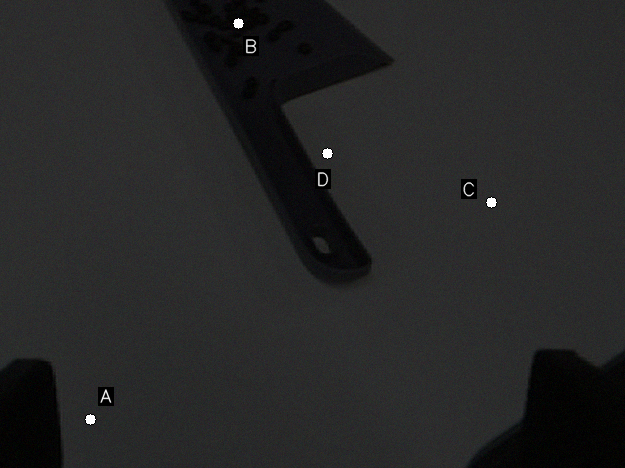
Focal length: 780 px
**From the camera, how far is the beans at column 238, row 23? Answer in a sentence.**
The camera is 490 mm from the beans at column 238, row 23.

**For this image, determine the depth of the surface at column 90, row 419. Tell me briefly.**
Somewhere near 360 mm.

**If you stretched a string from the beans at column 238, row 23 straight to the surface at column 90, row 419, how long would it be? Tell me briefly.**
Estimated: 259 mm.

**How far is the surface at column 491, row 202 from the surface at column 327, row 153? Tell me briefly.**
Roughly 93 mm.

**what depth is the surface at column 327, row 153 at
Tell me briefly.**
438 mm from the camera.

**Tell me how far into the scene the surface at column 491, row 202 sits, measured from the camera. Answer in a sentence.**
The camera is 419 mm from the surface at column 491, row 202.

